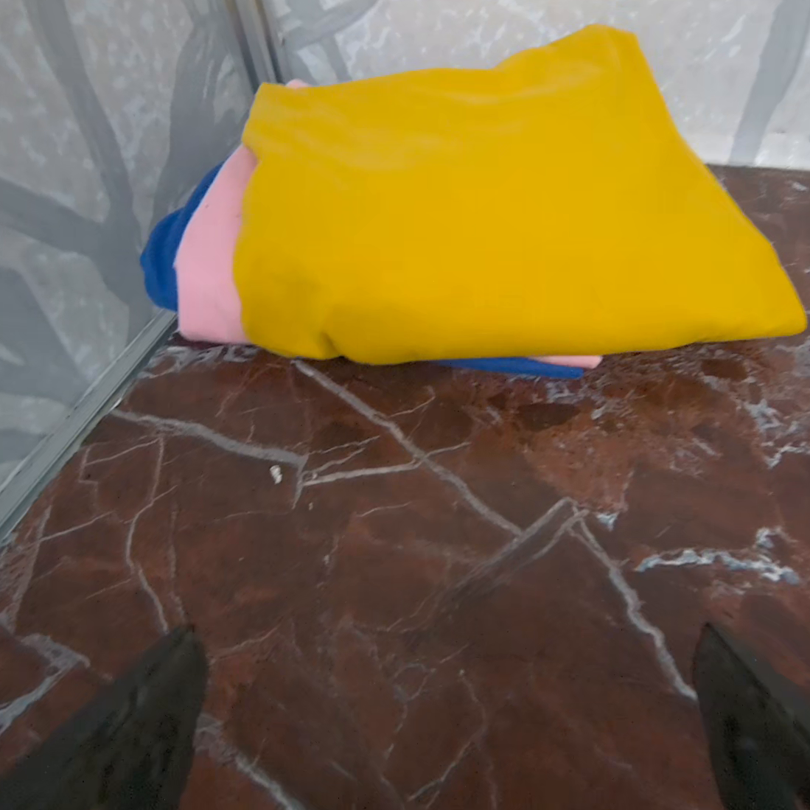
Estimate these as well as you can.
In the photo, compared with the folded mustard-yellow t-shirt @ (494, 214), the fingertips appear lower.
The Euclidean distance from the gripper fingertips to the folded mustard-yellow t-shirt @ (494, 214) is 16.6 cm.
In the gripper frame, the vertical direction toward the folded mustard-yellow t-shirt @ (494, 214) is up.
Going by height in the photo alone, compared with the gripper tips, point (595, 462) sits higher.
